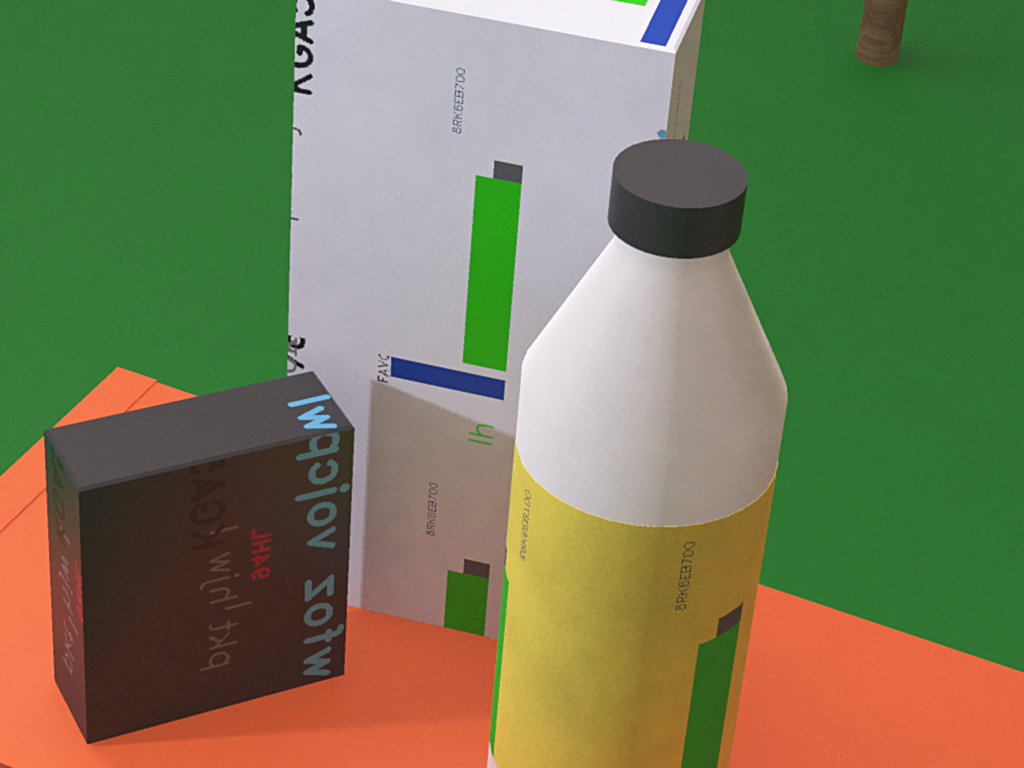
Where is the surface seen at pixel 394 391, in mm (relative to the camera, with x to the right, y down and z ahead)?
(-31, 2, 682)

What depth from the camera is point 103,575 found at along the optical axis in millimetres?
645

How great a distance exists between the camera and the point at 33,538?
0.74 meters

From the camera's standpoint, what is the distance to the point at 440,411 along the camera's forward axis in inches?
26.83

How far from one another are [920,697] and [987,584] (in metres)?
0.56

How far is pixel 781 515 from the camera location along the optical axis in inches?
50.79

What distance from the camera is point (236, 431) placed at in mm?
650

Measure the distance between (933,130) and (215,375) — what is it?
524mm

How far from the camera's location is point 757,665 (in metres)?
0.72

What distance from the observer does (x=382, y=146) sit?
0.64 metres

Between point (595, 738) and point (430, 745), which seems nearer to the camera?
point (595, 738)

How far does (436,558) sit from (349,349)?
0.07 m

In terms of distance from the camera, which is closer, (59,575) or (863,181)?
(59,575)

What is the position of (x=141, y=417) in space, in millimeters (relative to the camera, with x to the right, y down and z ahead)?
(-94, 8, 652)

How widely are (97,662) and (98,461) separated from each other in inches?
2.27

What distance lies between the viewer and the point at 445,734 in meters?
0.69

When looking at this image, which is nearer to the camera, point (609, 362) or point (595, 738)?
point (609, 362)
